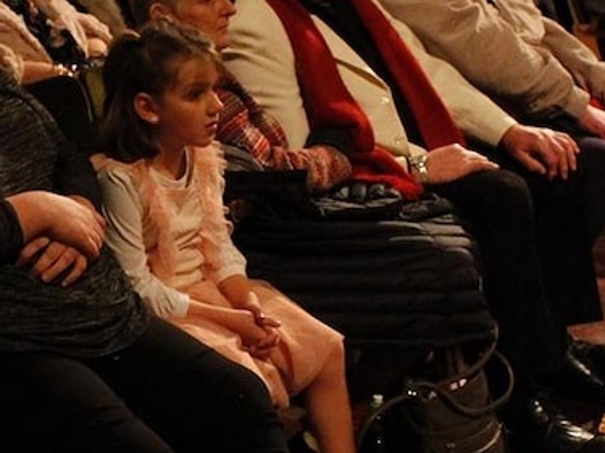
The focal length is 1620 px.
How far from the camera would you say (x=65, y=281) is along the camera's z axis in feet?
7.58

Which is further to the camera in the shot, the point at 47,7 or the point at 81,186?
the point at 47,7

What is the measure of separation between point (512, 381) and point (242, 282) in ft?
2.00

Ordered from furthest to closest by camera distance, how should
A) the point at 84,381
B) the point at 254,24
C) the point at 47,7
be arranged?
the point at 47,7 → the point at 254,24 → the point at 84,381

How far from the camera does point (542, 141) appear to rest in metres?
3.50

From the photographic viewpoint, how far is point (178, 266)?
2707 millimetres

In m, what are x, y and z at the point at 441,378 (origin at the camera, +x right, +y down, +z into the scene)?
(0.26, 0.28, 2.99)

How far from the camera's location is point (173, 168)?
273 cm

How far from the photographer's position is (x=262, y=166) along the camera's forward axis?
2.97 m

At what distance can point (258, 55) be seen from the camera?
127 inches

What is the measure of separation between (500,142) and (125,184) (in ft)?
3.89

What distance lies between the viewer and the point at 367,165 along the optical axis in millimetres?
3193

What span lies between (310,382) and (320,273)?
25 cm

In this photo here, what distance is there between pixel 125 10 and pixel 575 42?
50.7 inches

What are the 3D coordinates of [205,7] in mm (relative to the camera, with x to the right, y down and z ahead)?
(-183, -415, 3056)

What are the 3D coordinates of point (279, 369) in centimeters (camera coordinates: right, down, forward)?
(-4, 24, 268)

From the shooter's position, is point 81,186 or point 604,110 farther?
point 604,110

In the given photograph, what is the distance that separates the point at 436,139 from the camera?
3444 millimetres

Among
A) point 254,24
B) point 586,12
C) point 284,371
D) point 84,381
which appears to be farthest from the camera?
point 586,12

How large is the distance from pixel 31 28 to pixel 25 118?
1.65 metres

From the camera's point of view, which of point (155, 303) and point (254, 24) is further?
point (254, 24)

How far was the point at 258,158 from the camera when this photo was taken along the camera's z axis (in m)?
2.99

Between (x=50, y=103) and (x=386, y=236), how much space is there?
651 mm
